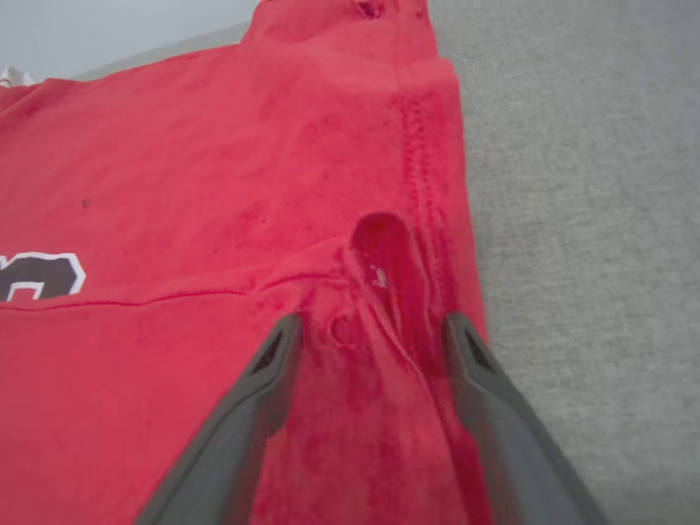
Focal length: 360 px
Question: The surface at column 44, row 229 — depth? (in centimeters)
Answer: About 15.7 cm.

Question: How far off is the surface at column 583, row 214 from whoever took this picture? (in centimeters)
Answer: About 11.5 cm.

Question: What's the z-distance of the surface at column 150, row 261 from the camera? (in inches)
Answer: About 5.4 in.

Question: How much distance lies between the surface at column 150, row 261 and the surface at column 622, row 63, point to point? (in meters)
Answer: About 0.209 m.

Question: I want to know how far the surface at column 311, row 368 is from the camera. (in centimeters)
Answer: About 10.2 cm.

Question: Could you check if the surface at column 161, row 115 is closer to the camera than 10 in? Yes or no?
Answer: Yes.

